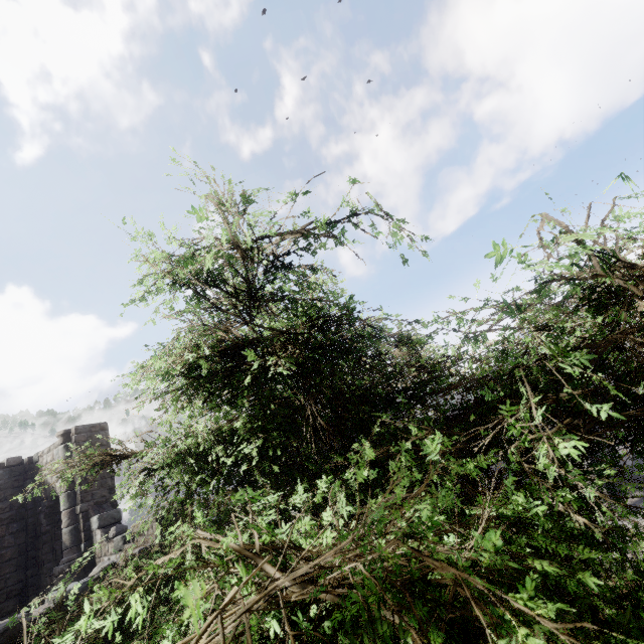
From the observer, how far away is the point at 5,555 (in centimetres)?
1362

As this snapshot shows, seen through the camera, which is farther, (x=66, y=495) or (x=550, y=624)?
(x=66, y=495)

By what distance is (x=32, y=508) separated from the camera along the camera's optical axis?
14656mm

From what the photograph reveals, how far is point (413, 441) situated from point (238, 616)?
240 centimetres

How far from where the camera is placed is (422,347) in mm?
10133

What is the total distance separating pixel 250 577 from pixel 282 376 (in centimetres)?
274

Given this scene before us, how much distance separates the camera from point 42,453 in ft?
49.2

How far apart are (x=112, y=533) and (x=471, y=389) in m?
13.5

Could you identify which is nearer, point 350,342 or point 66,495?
point 350,342

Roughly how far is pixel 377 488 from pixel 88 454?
13.7 feet

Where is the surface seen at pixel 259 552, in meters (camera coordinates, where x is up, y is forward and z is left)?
(-1.29, 1.80, 0.35)

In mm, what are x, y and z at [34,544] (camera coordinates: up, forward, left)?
(-9831, 14203, 12672)

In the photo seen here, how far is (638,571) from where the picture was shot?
6.90 feet

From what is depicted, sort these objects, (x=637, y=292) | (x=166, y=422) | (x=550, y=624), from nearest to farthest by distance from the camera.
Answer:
(x=550, y=624) < (x=637, y=292) < (x=166, y=422)

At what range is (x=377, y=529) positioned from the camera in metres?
1.07

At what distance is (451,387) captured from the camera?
3344 millimetres

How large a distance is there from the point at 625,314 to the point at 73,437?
17076 mm

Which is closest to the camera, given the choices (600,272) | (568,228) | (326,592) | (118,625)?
(326,592)

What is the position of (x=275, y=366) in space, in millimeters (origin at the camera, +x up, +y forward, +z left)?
(-506, 3637, 528)

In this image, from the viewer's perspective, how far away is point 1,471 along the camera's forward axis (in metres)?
14.6

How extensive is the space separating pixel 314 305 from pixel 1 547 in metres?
19.6

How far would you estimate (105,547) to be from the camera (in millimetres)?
11617
